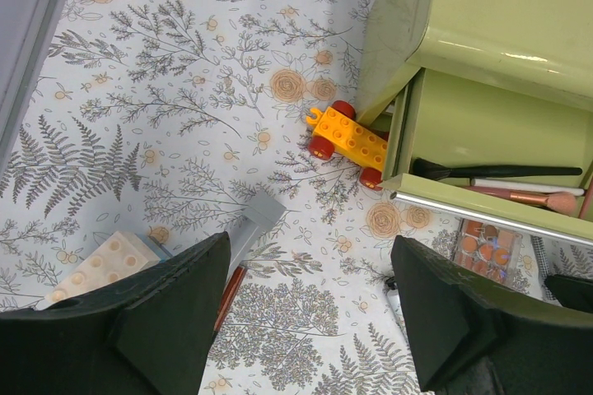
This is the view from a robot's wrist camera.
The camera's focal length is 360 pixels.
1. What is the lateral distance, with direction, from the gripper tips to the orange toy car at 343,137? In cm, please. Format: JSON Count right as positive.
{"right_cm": 3.1}
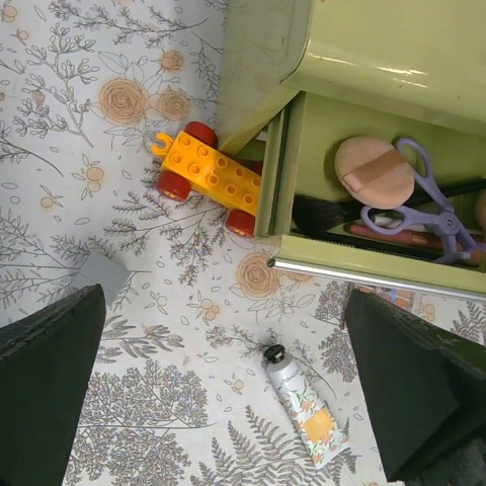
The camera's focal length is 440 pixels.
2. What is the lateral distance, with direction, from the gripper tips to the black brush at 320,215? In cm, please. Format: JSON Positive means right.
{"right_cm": 6.2}
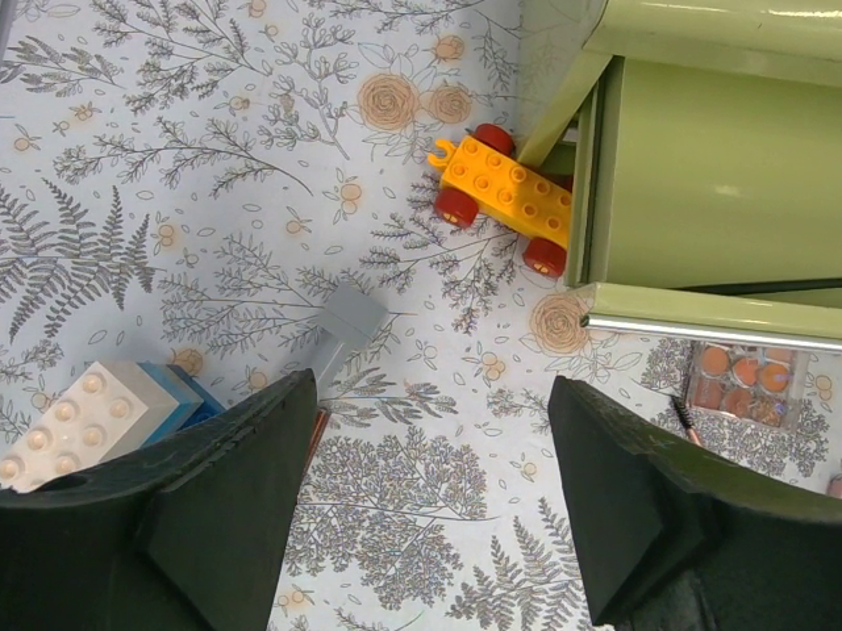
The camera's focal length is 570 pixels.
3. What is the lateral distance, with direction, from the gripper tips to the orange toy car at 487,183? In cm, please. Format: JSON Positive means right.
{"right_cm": 3.1}
